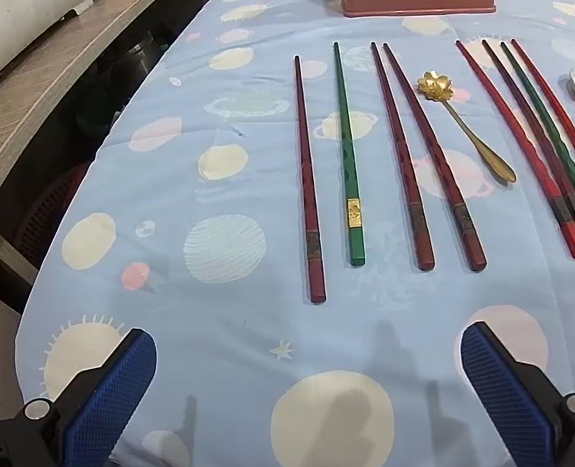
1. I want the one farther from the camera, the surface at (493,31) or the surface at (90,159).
surface at (90,159)
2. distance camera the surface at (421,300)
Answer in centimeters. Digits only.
16.9
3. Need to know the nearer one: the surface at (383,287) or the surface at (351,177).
surface at (383,287)
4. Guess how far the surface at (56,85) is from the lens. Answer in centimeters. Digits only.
26.7
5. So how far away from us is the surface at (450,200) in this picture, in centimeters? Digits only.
19.7
